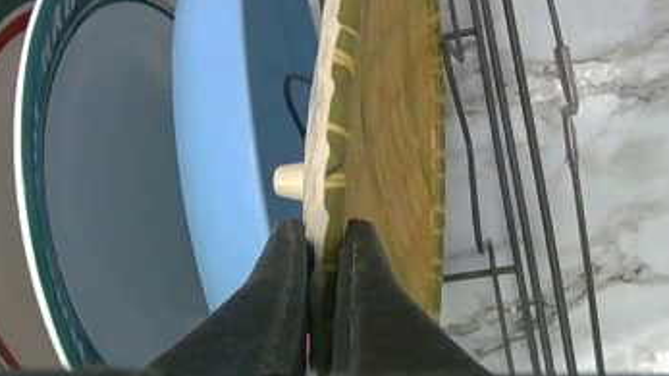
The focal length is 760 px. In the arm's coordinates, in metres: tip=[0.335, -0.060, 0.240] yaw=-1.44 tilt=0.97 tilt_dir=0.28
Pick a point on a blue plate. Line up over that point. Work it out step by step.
Blue plate: pixel (247, 31)
Spot straight below the gripper: (410, 222)
Offset right in the picture ≈ -0.031 m
Offset up in the picture ≈ 0.049 m
Picture right, in the arm's axes = (cos(yaw), sin(yaw)) = (cos(-1.44), sin(-1.44)) = (0.130, -0.991)
Picture up, in the arm's axes = (-sin(yaw), cos(yaw)) = (0.991, 0.130)
Move = offset right × picture right + offset up × picture up = -0.031 × (0.130, -0.991) + 0.049 × (0.991, 0.130) = (0.045, 0.037) m
Target = tip + move = (0.335, -0.060) + (0.045, 0.037) = (0.380, -0.023) m
Length of the move = √(0.045² + 0.037²) = 0.058 m
Lined up to begin with (within 0.02 m)? 0.058 ≥ 0.02, so no
